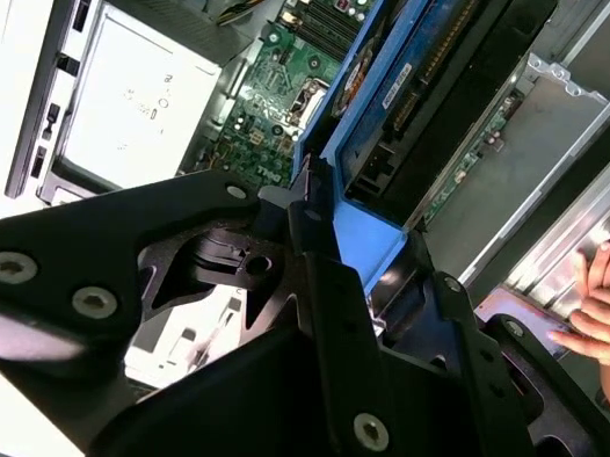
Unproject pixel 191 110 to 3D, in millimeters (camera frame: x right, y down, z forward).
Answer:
(-77, -81, 319)

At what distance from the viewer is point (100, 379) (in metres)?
0.067

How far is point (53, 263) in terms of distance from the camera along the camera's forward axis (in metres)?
0.070

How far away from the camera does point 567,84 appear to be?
0.300 metres

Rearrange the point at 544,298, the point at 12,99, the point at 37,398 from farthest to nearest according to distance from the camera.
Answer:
the point at 544,298 → the point at 12,99 → the point at 37,398

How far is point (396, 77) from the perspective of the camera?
0.141 m

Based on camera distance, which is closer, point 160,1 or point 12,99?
point 12,99

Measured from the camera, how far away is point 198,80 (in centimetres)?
30.9

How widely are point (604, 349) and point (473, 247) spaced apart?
27.1 cm

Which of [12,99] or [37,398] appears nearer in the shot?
[37,398]

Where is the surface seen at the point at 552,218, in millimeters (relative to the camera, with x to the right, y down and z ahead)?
(183, -7, 328)

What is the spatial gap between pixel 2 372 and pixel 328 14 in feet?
1.349

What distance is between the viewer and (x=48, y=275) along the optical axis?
6.8 centimetres

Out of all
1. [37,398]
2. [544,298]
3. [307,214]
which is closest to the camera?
[37,398]

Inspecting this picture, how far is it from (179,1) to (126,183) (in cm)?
19.0

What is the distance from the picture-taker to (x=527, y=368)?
0.352ft

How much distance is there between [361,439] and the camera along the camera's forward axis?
63mm

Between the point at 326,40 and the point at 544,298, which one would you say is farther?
the point at 544,298

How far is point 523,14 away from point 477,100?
0.081ft

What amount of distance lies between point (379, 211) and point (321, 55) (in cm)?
32.7

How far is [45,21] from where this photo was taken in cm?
28.3

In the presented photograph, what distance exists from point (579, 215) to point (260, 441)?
55.9cm

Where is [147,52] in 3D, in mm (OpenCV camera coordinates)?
(-101, -113, 302)
